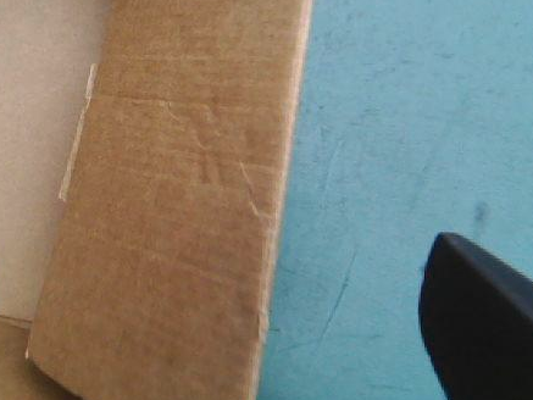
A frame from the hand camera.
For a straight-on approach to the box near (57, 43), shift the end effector 0.070 meters left and 0.002 meters up.
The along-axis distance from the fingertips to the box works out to 0.182 meters.
